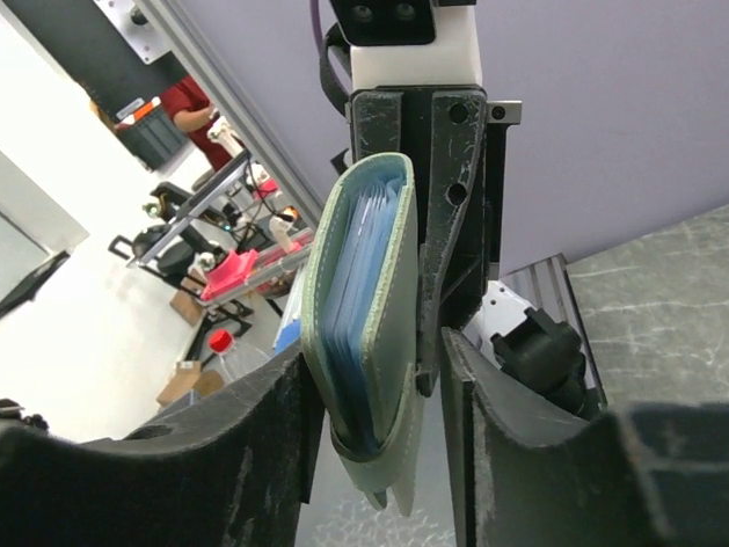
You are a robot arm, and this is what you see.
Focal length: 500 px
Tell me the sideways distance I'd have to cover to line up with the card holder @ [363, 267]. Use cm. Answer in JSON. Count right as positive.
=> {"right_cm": -0.5}
